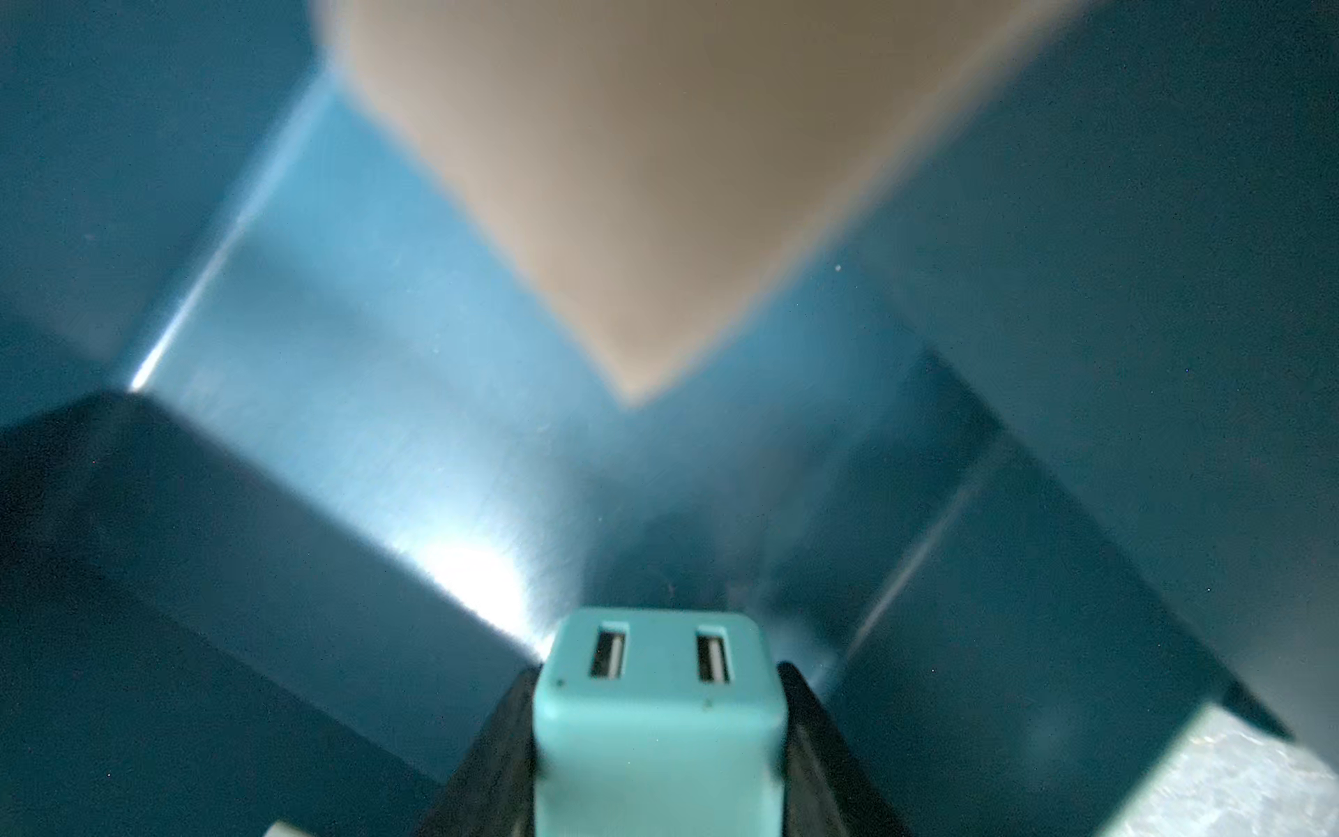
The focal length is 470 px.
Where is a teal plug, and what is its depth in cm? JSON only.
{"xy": [657, 690], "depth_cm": 7.0}
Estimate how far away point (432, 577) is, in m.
0.12
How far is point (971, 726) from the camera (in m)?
0.09
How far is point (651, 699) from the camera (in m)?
0.07
